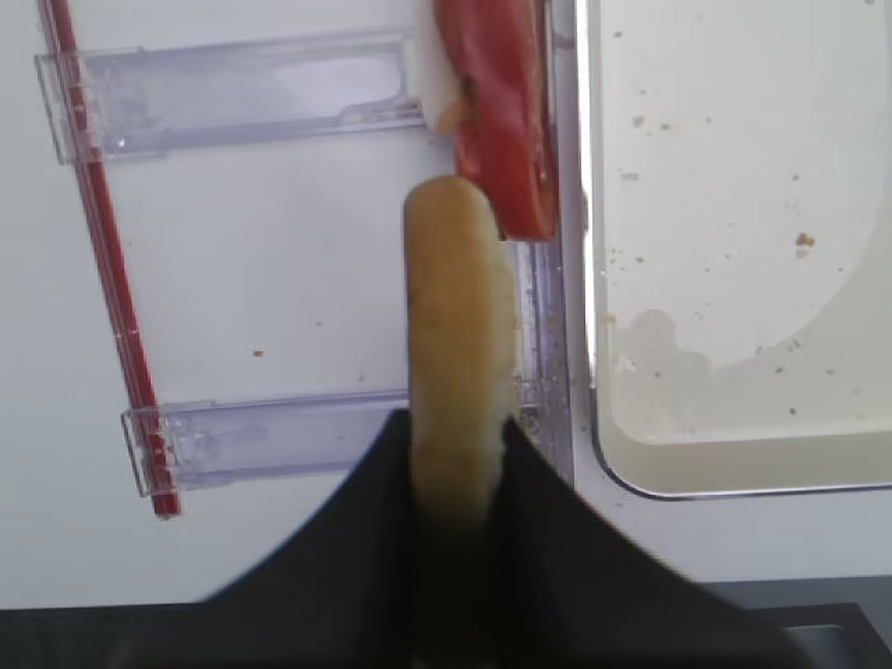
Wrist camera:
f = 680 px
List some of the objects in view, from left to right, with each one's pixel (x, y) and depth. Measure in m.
1. clear plastic holder: [101, 105]; 0.254 m
2. red stick: [148, 393]; 0.287 m
3. white tray: [740, 276]; 0.256 m

